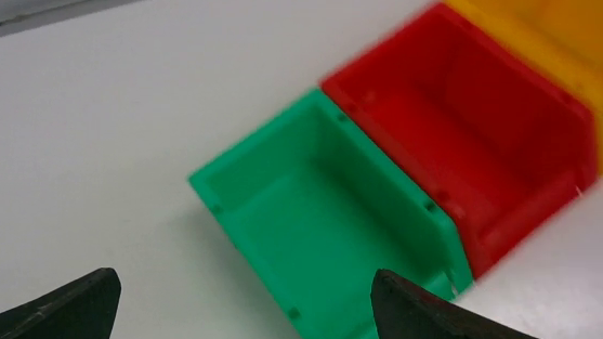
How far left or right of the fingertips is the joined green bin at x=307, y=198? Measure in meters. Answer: 0.047 m right
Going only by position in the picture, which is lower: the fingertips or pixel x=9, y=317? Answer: Pixel x=9, y=317
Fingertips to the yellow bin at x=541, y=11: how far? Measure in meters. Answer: About 0.396 m
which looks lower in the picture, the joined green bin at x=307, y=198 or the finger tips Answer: The finger tips
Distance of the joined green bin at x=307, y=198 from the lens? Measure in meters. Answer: About 0.362 m
